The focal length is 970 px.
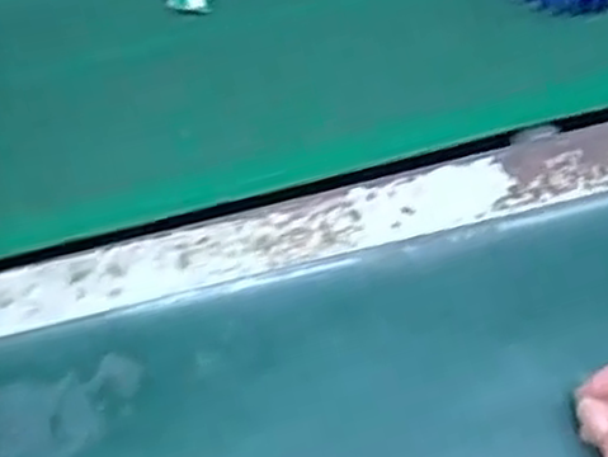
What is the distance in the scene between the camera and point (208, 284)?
0.457 m

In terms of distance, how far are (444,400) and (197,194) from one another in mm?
180

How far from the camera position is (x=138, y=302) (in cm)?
45.8

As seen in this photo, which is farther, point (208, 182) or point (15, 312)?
point (208, 182)

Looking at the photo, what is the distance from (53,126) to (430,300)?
0.694ft

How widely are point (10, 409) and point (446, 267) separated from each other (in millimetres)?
203

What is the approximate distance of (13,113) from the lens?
1.612 ft

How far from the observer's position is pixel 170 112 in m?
0.521

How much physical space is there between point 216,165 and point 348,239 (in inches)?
4.04

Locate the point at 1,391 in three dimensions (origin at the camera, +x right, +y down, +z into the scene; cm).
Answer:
(-13.3, 7.2, 43.9)

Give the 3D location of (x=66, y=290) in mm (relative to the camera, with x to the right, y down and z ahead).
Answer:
(-112, 29, 466)

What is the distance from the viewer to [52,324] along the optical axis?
0.457 meters

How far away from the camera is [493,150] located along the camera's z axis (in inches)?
18.89

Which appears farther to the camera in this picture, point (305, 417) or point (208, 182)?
point (208, 182)

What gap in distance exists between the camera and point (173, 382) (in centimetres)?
44.0

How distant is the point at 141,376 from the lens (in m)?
0.442

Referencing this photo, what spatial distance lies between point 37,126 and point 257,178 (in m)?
0.117

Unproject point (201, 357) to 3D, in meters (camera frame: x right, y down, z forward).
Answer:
(-0.046, 0.058, 0.442)

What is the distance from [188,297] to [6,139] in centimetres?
12.5

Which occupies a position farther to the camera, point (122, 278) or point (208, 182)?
point (208, 182)

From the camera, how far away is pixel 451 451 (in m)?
0.415
